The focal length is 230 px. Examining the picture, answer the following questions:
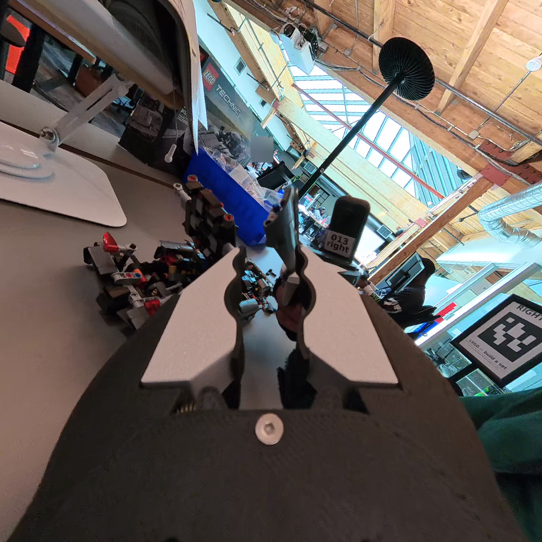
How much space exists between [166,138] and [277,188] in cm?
242.4

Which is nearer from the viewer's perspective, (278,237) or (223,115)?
(278,237)

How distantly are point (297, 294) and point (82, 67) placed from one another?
4472 mm

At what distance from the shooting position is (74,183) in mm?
291

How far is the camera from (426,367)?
2.58 inches

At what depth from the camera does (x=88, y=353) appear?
0.534 feet

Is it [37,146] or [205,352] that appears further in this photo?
[37,146]

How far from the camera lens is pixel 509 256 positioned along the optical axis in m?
3.77

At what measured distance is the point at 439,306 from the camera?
4502mm

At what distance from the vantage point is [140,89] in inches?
108.29

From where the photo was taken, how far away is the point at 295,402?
0.27 m

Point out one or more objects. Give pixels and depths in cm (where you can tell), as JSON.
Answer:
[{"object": "blue bin", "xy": [222, 198]}, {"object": "tabletop", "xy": [59, 322], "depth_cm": 16.5}]

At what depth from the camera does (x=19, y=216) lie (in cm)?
20.5

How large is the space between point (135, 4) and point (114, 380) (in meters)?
0.30

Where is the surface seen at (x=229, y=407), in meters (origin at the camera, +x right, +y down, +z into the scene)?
(-0.037, 0.124, 0.206)

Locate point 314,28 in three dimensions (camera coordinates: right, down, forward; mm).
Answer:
(706, -3952, 3704)

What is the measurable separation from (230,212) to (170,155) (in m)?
0.28

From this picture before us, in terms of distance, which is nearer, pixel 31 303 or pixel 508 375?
pixel 31 303
